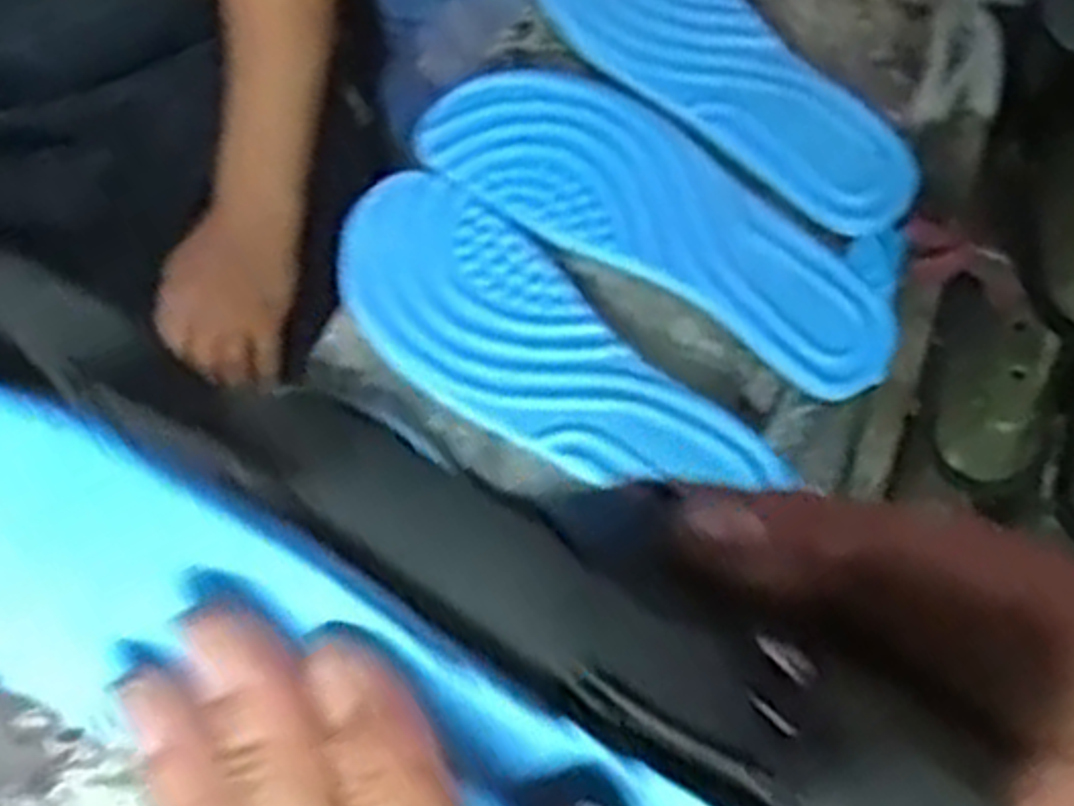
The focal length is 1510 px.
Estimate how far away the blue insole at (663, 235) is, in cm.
68.2
